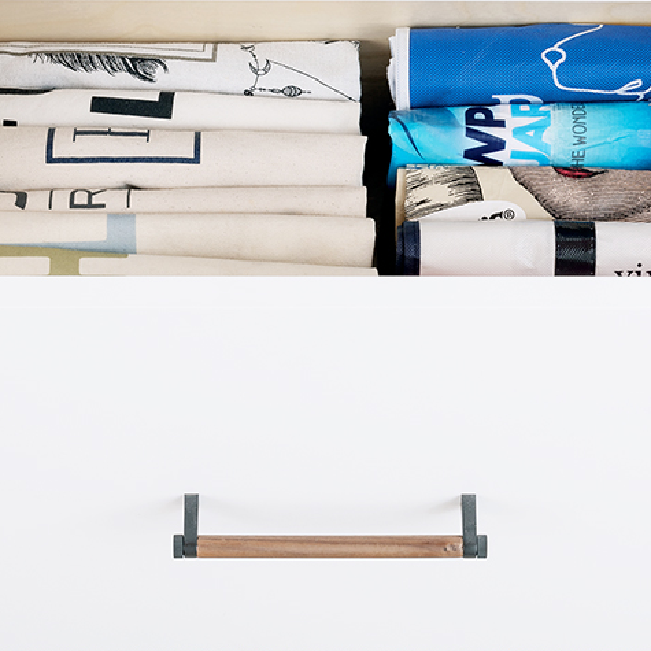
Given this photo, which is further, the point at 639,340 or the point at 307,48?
the point at 307,48

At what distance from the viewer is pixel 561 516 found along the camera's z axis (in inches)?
29.3

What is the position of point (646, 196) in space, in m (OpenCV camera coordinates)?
(0.20, -0.08, 0.89)

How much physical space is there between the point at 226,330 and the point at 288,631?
284 mm

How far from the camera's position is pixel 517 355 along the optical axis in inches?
25.4

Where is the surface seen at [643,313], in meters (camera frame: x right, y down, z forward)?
(0.14, -0.01, 0.62)

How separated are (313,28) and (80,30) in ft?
0.50

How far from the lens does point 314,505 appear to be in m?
0.73

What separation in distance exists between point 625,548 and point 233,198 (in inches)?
12.1

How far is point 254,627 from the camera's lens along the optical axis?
33.5 inches

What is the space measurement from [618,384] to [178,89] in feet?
1.23

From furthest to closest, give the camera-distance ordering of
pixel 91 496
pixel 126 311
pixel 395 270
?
pixel 395 270
pixel 91 496
pixel 126 311

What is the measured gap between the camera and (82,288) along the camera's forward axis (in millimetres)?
618

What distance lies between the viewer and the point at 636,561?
0.78 meters

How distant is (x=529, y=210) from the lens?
89 centimetres

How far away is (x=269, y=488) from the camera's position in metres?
0.72

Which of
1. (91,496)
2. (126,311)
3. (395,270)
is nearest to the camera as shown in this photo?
(126,311)

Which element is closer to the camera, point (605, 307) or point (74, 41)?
point (605, 307)

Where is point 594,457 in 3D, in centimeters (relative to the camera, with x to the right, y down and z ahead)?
(13, 6, 70)

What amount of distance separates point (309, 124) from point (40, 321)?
33 cm

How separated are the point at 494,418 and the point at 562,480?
6cm

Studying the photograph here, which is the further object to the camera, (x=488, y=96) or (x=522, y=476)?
(x=488, y=96)

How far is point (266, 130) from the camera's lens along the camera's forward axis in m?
0.90
